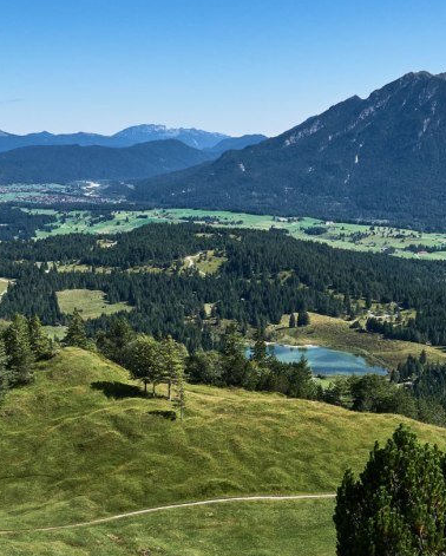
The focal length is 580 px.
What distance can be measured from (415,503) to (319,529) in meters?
37.9

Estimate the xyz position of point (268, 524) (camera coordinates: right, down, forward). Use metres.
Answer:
(6.10, 33.67, 76.02)

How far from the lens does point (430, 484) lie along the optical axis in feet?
135

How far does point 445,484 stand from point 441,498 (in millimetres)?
2483

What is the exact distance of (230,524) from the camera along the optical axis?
76.2m

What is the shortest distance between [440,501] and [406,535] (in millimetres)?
3907

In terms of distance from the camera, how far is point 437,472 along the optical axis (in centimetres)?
4189

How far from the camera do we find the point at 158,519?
77242 mm

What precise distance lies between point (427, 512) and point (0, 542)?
47.7m

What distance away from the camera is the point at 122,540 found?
69.0 m

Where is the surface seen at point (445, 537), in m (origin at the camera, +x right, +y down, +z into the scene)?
(16.03, 18.92, 41.01)

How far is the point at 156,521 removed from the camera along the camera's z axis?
76.7 metres

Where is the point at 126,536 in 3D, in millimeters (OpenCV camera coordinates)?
(-12186, 32941, 70276)

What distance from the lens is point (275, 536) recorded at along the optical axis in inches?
2858

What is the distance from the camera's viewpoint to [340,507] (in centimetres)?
4449

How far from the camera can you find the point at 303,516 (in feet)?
256
